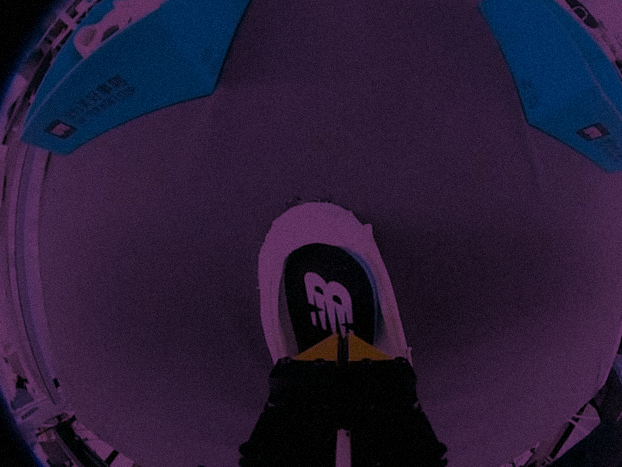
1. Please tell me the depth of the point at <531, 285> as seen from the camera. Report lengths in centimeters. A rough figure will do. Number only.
19
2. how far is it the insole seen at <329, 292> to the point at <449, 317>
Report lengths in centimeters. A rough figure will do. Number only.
15
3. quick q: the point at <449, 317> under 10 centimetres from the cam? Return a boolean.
false
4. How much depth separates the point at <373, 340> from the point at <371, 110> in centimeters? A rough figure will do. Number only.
8
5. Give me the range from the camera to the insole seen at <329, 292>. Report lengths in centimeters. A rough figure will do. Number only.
13
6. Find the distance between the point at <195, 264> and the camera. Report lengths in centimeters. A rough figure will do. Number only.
21
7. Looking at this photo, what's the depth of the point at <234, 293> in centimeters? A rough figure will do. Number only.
21
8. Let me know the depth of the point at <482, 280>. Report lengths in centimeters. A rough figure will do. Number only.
20
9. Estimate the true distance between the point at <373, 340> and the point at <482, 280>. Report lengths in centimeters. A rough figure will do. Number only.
16
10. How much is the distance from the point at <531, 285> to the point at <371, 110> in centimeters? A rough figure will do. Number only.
28
